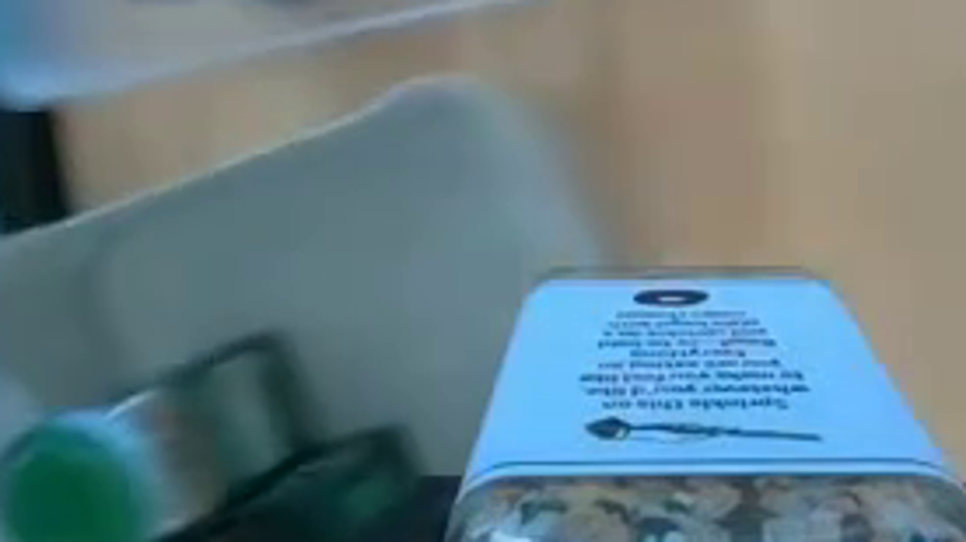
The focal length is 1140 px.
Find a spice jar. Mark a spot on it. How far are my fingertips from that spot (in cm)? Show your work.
Where the fingertips would meet: at (693, 530), depth ~ 11.0 cm
Spice jar: at (705, 463), depth ~ 8.9 cm
Forward = object depth - fingertip depth = 8.9 - 11.0 = -2.1 cm
Right of the fingertips ~ -0.1 cm
Down from the fingertips ~ -0.9 cm
Distance = sqrt(forward**2 + right**2 + down**2) = sqrt((-2.1)**2 + (-0.1)**2 + (-0.9)**2) = 2.3 cm
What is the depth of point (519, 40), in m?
0.346
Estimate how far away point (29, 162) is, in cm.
37.7
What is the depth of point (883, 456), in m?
0.091
